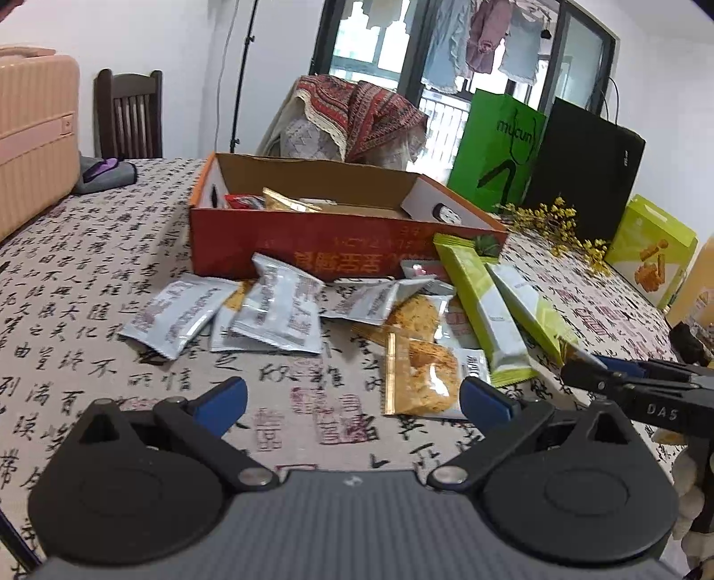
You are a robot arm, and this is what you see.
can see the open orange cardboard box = Yes.
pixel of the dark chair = (130, 116)
